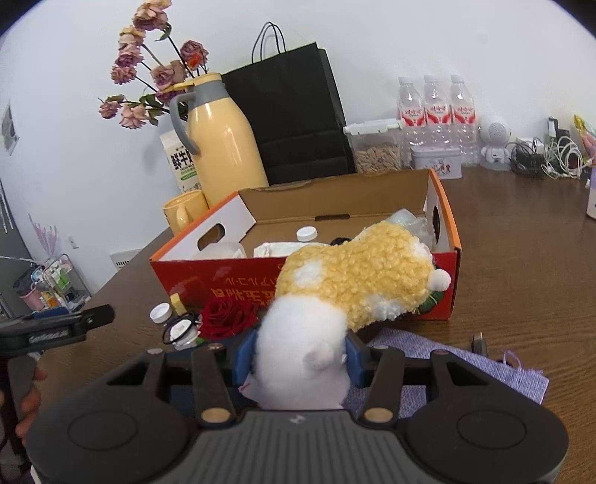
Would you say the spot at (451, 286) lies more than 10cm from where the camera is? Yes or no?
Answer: yes
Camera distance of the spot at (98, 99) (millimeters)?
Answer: 706mm
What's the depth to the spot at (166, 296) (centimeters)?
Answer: 36.9cm
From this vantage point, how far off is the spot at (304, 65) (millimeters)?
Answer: 456mm
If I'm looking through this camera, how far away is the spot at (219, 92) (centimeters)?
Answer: 44.9cm
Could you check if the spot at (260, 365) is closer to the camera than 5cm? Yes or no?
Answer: no
